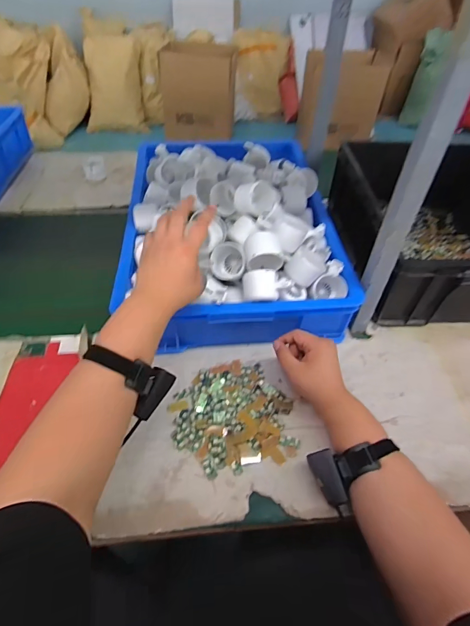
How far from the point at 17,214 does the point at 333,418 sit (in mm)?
902

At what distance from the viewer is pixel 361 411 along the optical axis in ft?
1.781

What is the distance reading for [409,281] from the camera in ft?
2.135

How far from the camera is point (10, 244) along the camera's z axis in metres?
0.971

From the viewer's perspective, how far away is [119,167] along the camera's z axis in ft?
4.013

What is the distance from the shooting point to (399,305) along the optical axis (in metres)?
0.708

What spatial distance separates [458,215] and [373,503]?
2.675 ft

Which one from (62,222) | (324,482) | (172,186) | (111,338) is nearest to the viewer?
(111,338)

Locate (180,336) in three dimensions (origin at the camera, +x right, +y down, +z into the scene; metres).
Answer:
(-0.098, 0.041, 0.666)

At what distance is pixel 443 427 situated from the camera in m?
0.591

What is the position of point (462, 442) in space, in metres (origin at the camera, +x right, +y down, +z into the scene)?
(0.350, 0.199, 0.574)

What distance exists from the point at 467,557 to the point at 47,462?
0.466 meters

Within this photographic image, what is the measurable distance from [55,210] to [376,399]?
0.890 metres

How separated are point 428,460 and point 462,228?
670mm

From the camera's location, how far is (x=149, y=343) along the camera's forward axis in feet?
1.520

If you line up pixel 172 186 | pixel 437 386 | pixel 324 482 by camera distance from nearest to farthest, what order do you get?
pixel 324 482 < pixel 437 386 < pixel 172 186

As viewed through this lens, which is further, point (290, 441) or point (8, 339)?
point (8, 339)

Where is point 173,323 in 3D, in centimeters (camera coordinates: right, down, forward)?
(-10.6, 1.7, 64.5)

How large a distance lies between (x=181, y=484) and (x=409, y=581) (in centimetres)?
30.1

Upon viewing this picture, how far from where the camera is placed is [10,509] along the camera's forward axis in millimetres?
326

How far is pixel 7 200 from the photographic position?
39.32 inches

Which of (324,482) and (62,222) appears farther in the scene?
(62,222)

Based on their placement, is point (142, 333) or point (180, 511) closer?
point (142, 333)
